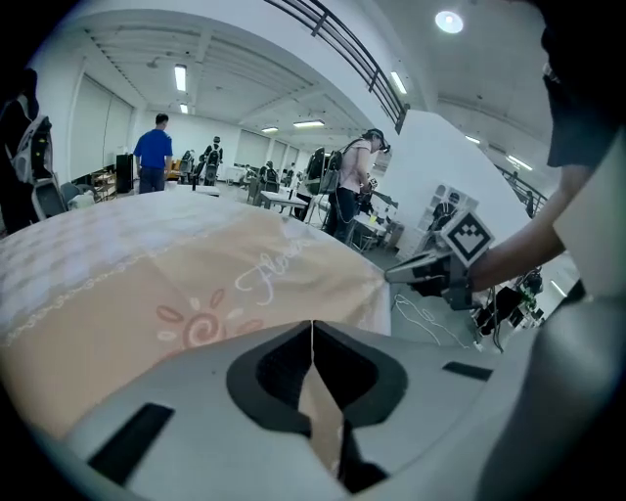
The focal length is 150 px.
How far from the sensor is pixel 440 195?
8.178 ft

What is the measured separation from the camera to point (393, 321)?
4.420 feet
